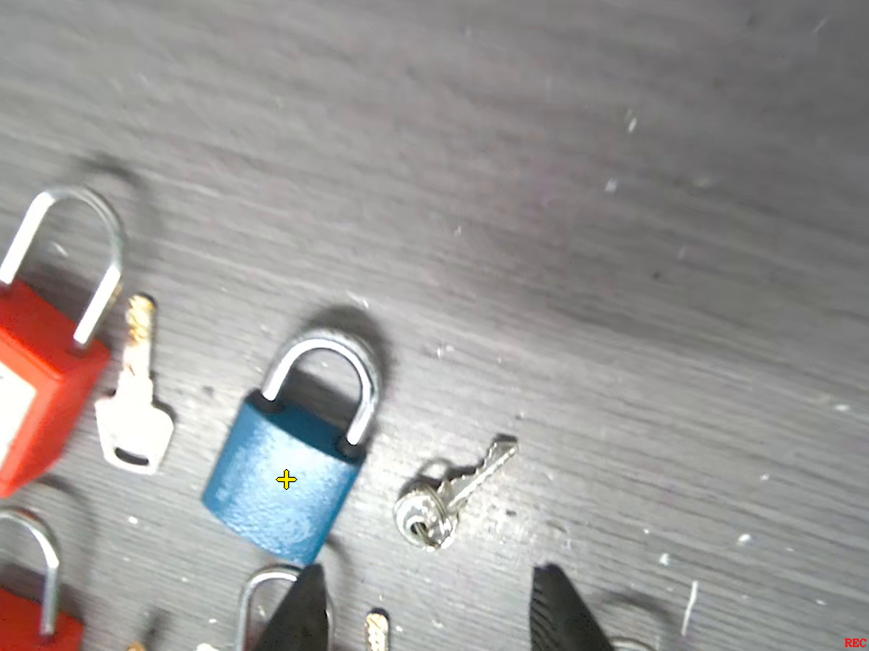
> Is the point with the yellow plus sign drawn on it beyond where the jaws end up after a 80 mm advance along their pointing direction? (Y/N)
N.
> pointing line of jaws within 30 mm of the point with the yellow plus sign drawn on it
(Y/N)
N.
